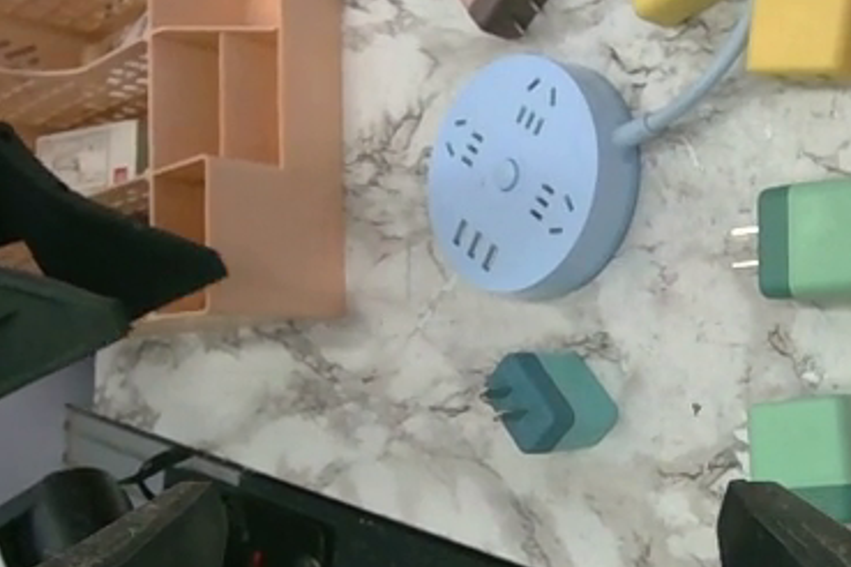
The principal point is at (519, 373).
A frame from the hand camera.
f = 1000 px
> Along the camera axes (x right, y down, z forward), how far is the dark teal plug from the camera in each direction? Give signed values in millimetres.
(14, 12, 422)
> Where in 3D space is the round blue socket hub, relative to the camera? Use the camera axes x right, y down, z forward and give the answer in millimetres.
(6, -86, 442)
